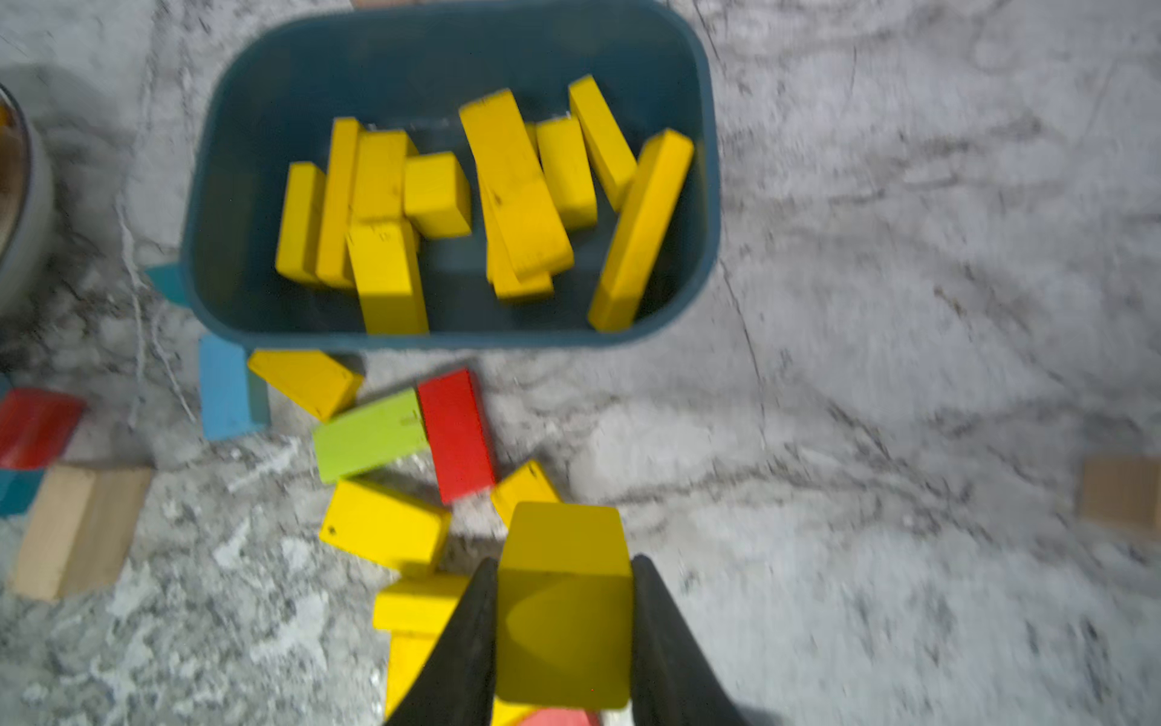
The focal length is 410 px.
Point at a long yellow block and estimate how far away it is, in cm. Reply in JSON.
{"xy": [295, 255], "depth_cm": 22.1}
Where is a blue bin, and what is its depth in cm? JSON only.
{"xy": [393, 66], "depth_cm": 23.3}
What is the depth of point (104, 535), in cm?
22.0
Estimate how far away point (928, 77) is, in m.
0.245
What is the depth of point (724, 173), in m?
0.244
